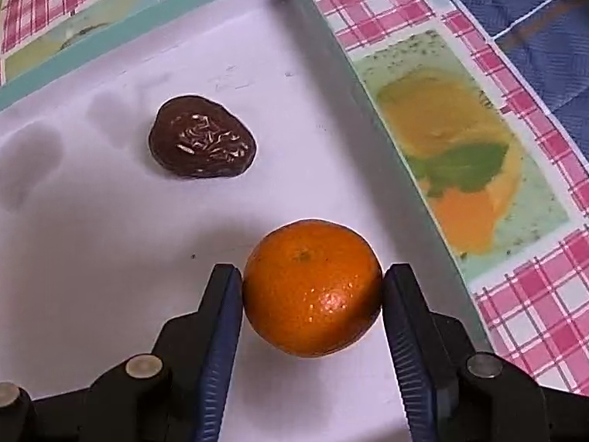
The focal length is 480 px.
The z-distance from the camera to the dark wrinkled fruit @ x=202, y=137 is 18.5 cm.
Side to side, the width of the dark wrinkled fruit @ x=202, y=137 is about 4.5 cm.
